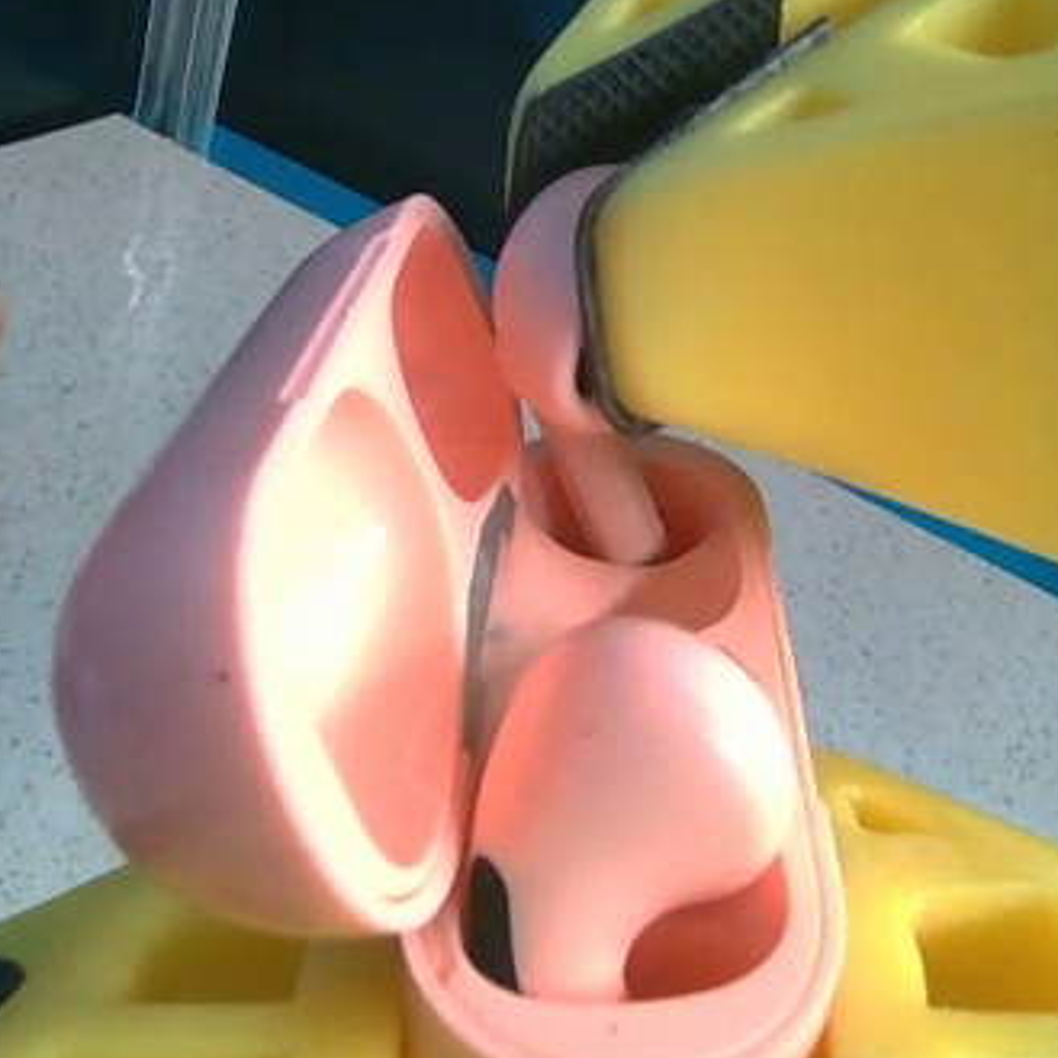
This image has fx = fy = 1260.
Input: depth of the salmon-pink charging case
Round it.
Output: 2 inches.
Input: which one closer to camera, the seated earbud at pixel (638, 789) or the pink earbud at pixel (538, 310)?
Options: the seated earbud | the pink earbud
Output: the seated earbud
